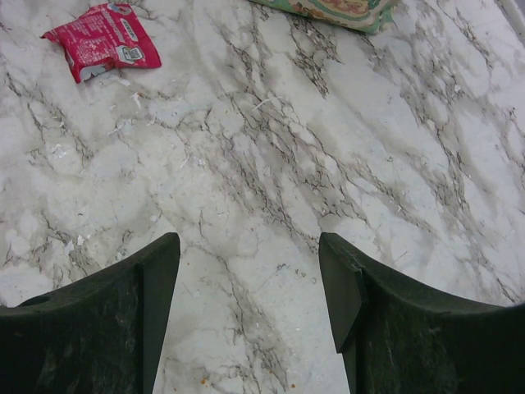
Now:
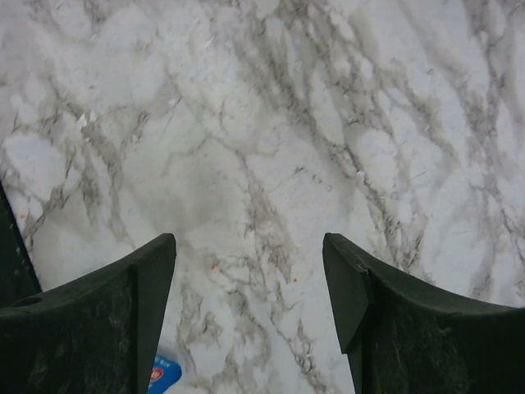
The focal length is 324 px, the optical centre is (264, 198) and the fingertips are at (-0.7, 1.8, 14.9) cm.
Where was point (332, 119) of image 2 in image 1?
[306, 214]
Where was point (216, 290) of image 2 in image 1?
out of view
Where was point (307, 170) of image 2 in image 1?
[289, 265]
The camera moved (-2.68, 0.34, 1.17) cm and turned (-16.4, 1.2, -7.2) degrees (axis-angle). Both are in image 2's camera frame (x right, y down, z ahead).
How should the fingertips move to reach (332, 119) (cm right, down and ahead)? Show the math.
Match in image 1: (306, 214)
Lens distortion: small
Without the rotation = (306, 214) rotated by (16.4, -1.2, 7.2) degrees = (304, 125)
Parallax in x = 304 - 332 = -28 px
Pixels from centre = 304 - 264 = 40 px
Depth = (focal length × move right - pixels from centre × move ahead) / parallax = (324 × (-2.68) - 40 × 1.17) / (-28) = (-868.32 - 46.8) / (-28) = -915.12 / (-28) = 32.7 cm
Right of the camera = (x - centre x) × depth / focal length = (332 - 264) × 32.7 / 324 = 6.9 cm
Down from the camera = (y - centre y) × depth / focal length = (119 - 198) × 32.7 / 324 = -8.0 cm
Offset = (right, down, depth) - fingertips = (6.9, -8.0, 32.7) - (-0.7, 1.8, 14.9) = (7.6, -9.8, 17.8) cm
Between the fingers? no
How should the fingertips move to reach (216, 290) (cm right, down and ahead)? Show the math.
Match in image 1: out of view, so can't triangulate
Estimated depth ≈ 30.2 cm
Right of the camera = (x - centre x) × depth / focal length = (216 - 264) × 30.2 / 324 = -4.5 cm
Down from the camera = (y - centre y) × depth / focal length = (290 - 198) × 30.2 / 324 = 8.6 cm
Offset = (right, down, depth) - fingertips = (-4.5, 8.6, 30.2) - (-0.7, 1.8, 14.9) = (-3.8, 6.8, 15.3) cm
Between the fingers? no
